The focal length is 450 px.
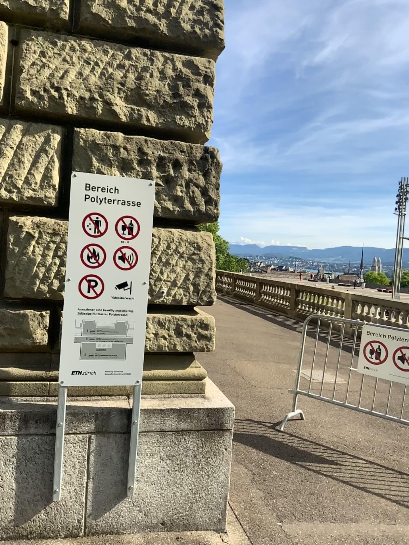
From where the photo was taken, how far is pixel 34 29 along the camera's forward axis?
8.13 feet

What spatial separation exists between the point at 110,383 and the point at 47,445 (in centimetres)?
48

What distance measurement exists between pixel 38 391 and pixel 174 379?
762mm

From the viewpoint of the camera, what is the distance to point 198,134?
2621 millimetres

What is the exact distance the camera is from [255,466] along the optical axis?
137 inches

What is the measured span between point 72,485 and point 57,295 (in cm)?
101

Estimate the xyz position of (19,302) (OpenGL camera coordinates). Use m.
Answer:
(-1.01, -0.20, -2.49)

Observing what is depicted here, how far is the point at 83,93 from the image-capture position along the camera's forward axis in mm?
2500

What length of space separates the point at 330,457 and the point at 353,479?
13.6 inches

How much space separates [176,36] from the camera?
262cm

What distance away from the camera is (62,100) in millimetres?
2469

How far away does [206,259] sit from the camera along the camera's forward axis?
9.22ft

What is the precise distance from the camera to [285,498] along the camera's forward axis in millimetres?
3053

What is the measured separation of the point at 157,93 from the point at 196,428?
6.26 ft

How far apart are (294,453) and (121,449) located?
1.86 metres

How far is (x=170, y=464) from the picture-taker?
2.55 m

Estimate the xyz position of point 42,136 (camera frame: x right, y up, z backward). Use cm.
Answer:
(-87, 71, -247)

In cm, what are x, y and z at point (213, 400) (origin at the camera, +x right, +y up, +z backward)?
(5, -78, -265)
